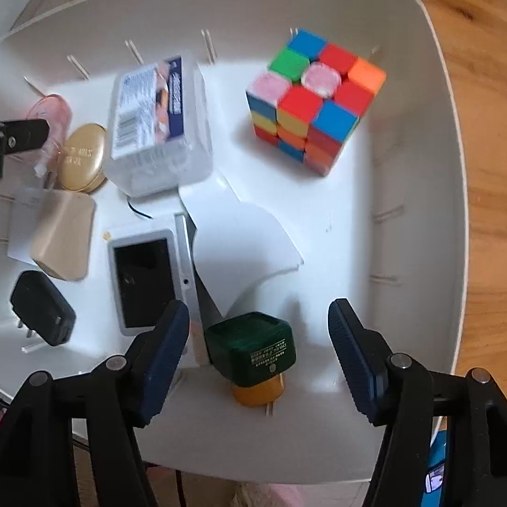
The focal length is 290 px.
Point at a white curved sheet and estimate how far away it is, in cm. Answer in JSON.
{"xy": [246, 247], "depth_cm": 15.1}
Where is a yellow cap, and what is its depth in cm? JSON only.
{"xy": [258, 393], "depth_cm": 13.4}
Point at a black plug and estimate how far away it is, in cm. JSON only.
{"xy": [42, 314], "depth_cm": 15.1}
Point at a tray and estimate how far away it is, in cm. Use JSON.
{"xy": [418, 135], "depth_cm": 11.8}
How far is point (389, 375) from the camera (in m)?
0.07
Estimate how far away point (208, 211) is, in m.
0.16
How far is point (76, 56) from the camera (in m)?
0.16
